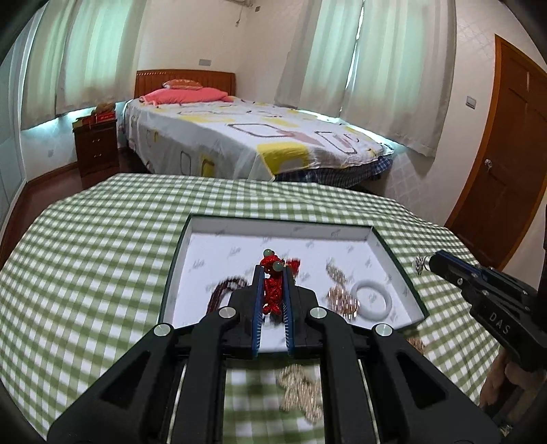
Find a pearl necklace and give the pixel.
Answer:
(301, 386)

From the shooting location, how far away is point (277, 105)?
2.06m

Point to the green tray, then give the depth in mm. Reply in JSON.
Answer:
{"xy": [174, 266], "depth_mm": 232}

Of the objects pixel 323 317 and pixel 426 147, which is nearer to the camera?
pixel 323 317

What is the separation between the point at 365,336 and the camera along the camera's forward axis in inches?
2.59

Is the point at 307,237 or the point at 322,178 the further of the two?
the point at 322,178

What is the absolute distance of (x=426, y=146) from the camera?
4.032 ft

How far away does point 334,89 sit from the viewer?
1.57m

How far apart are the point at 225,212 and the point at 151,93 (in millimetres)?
2047

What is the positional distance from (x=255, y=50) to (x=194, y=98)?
118.5cm

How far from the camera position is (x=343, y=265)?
1.067ft

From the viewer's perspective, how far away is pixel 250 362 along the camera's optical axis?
0.592 feet

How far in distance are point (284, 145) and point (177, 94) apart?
66.31 inches

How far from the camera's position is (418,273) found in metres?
0.34

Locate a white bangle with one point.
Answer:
(372, 299)

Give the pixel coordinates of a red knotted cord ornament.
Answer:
(271, 290)

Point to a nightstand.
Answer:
[97, 146]

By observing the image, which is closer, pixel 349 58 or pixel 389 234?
pixel 389 234

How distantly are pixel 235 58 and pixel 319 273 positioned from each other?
308.5cm

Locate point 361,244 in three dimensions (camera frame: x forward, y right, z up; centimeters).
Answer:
(37.9, 16.8, -4.6)

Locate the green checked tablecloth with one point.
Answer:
(85, 273)

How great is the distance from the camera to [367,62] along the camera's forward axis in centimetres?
128.0

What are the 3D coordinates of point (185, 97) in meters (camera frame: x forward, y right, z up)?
(1.639, -0.847, 1.182)
